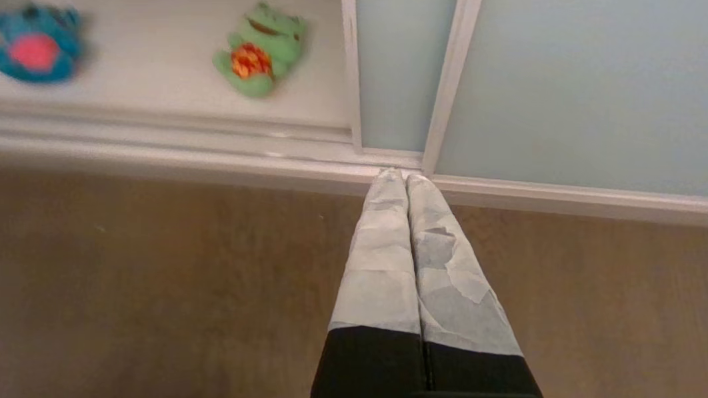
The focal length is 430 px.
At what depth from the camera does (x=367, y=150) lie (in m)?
0.774

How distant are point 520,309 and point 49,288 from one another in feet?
2.760

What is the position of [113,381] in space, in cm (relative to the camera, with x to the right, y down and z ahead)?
(-39.5, 30.0, 70.7)

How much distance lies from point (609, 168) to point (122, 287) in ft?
2.820

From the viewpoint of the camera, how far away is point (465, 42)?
479 millimetres

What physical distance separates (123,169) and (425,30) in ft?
2.115

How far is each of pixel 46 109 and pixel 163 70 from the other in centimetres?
23.2

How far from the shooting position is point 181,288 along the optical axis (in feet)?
2.522

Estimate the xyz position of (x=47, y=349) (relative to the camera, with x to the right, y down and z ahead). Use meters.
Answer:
(-0.519, 0.255, 0.730)

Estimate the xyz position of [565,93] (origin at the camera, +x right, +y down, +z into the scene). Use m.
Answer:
(0.270, -0.135, 0.540)

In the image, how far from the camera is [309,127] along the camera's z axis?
814 mm

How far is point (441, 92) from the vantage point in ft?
1.848

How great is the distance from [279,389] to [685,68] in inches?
28.22

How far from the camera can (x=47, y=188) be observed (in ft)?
2.816

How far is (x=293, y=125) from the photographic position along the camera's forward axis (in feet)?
2.676

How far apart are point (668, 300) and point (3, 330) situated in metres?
1.175

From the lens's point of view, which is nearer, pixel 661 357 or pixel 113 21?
pixel 661 357

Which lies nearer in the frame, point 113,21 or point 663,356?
point 663,356

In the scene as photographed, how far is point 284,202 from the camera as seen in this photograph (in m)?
0.833

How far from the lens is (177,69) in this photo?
0.867 m
